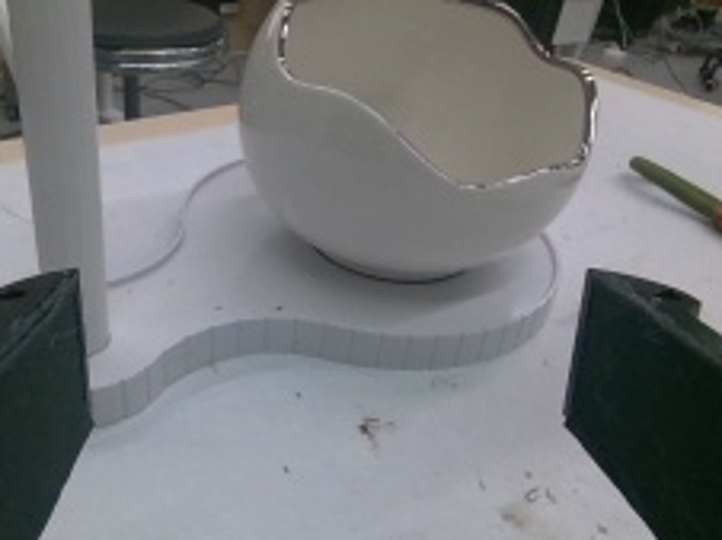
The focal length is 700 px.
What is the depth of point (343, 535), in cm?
19.3
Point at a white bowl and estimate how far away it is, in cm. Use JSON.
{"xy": [416, 116], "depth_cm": 32.8}
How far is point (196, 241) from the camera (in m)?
0.29
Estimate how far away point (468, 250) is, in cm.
24.7
